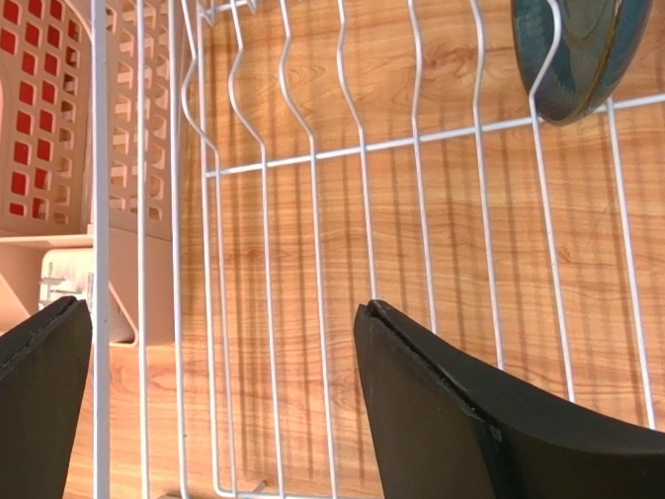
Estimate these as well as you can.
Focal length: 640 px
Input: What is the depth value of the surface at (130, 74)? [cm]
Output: 37.4 cm
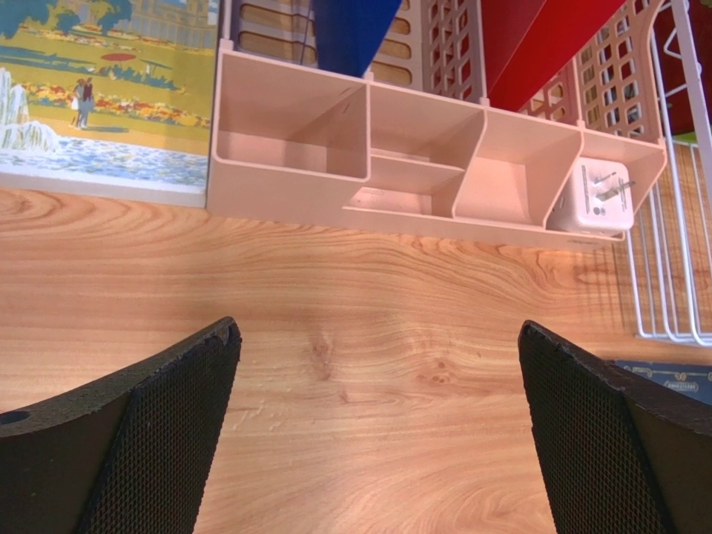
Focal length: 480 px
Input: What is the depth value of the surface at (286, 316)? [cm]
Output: 32.7 cm
